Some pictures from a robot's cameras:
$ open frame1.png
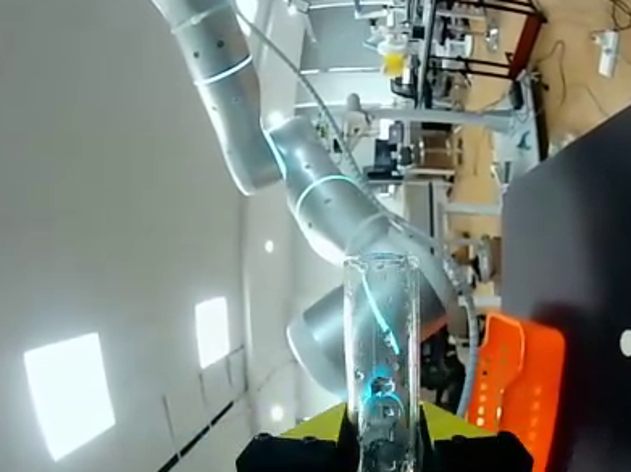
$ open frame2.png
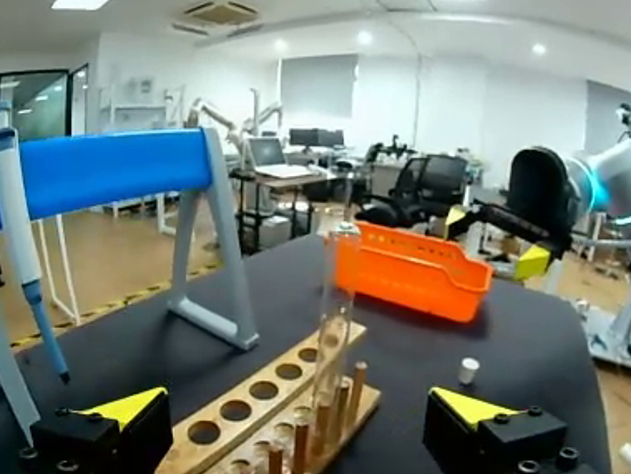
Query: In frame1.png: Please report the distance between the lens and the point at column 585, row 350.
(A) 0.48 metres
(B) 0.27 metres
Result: B
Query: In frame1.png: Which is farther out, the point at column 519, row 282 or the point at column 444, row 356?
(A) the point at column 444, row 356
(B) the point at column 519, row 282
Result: A
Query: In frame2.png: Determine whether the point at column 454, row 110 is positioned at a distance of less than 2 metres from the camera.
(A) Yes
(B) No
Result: B
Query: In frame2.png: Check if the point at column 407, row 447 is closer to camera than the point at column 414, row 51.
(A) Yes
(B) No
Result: A
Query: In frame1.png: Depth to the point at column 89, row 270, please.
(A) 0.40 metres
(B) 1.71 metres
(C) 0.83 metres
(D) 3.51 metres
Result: B
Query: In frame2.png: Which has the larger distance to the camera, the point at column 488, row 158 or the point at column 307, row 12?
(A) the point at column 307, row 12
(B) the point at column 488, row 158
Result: B
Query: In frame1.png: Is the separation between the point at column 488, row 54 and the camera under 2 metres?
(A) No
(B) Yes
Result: A
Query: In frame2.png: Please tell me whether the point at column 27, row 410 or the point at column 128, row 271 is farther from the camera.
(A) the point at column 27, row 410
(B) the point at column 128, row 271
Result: B
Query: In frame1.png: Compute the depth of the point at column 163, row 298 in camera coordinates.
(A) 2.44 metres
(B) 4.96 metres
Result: A
